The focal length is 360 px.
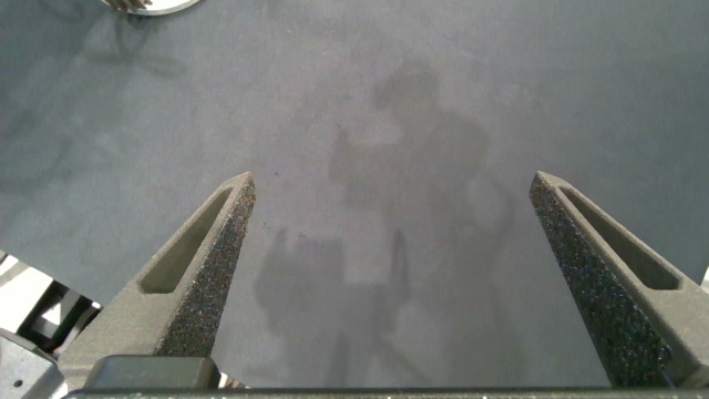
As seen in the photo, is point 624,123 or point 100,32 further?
point 624,123

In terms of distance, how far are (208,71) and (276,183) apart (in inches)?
4.59

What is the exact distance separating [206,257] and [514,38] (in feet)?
1.216

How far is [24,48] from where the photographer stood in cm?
30.2

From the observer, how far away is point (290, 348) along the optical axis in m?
0.307

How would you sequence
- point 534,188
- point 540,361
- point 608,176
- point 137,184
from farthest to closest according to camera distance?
1. point 608,176
2. point 540,361
3. point 137,184
4. point 534,188

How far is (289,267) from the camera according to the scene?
0.312m

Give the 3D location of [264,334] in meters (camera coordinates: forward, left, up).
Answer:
(0.306, 0.081, -0.114)

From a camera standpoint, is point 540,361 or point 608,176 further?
point 608,176

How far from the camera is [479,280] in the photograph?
0.331 m

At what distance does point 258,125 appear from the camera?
319 millimetres

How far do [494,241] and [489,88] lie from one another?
0.147m

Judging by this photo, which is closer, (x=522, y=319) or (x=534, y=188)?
(x=534, y=188)

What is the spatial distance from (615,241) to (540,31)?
338mm

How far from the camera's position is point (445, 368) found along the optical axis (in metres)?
0.321

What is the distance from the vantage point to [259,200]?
31.3 cm

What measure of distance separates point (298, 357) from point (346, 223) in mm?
122

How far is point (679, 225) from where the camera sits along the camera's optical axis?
0.357 m

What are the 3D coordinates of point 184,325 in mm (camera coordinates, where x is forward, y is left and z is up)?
(77, 37, -27)

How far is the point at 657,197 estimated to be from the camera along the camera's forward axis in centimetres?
35.7

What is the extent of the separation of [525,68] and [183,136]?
32.8 cm

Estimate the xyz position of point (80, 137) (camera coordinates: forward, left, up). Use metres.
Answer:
(0.301, 0.236, 0.053)

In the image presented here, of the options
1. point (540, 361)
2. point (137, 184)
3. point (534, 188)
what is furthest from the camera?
point (540, 361)
